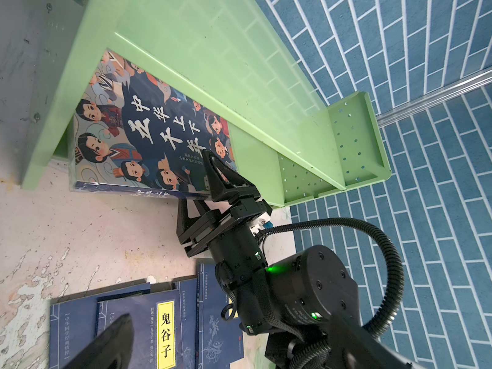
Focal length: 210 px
From the camera's spot, on which side of the navy book near (73,315) should I tell someone to look for the yellow label near (165,308), left or right?
Right
For the navy book near (73,315) to switch to the other side of the gripper, must it move right or left in the camera's view?
Right
